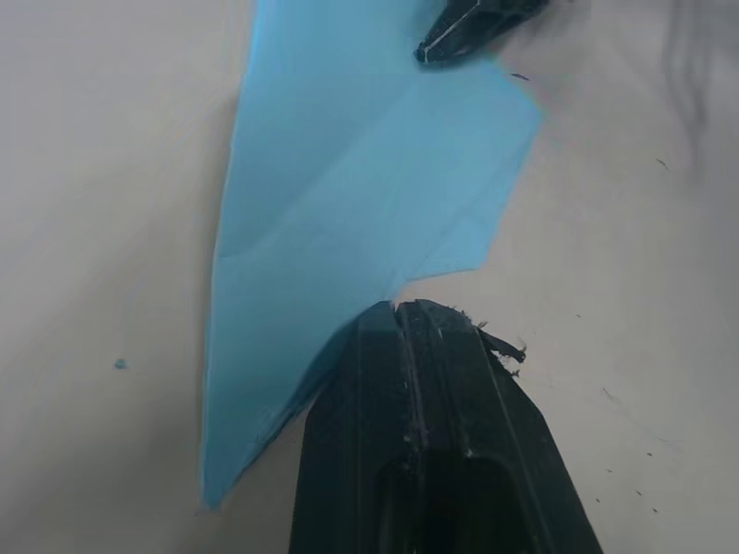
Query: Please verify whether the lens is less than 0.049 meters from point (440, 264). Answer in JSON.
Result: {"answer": false}
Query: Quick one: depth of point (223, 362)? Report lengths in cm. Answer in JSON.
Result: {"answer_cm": 8.2}
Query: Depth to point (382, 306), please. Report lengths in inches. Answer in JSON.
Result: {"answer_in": 3.3}
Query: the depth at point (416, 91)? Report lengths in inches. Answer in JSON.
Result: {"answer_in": 4.5}
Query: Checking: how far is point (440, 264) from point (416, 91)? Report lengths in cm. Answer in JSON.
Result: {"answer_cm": 4.6}
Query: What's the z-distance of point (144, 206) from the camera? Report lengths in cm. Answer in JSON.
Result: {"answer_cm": 9.5}
